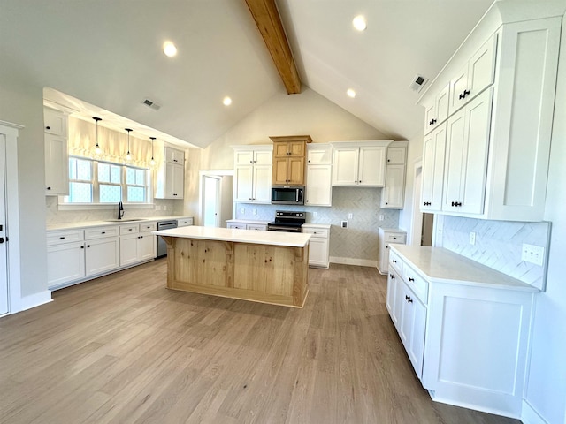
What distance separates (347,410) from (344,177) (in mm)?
3843

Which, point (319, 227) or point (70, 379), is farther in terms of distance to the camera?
point (319, 227)

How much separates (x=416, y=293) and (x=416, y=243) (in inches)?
88.3

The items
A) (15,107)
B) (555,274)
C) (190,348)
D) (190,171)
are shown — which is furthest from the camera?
(190,171)

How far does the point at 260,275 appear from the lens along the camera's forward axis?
122 inches

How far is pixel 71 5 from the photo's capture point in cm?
222

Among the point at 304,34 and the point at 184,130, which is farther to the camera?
the point at 184,130

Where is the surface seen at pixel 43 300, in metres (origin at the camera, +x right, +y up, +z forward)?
(-3.05, -1.13, 2.91)

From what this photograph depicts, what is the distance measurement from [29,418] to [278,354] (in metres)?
1.66

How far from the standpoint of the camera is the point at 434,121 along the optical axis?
2426mm

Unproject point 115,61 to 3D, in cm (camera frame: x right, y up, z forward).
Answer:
(-215, 193, 293)

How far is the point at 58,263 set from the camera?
3232 millimetres

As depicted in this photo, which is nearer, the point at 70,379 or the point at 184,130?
the point at 70,379

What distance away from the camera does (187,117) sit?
4.62 metres

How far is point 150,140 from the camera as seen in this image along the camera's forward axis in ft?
17.6

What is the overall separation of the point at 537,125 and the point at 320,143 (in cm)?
360

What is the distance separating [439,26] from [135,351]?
3.82m

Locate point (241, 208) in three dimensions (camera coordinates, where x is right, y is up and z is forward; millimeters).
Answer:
(-1029, 77, 5719)

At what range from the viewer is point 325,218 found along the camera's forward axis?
5160 mm

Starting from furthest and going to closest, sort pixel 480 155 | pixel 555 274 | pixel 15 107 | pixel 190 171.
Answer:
pixel 190 171 > pixel 15 107 > pixel 480 155 > pixel 555 274

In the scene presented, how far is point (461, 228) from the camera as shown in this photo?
2.42 metres

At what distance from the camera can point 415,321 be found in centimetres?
187

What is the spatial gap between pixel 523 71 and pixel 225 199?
7.08 metres
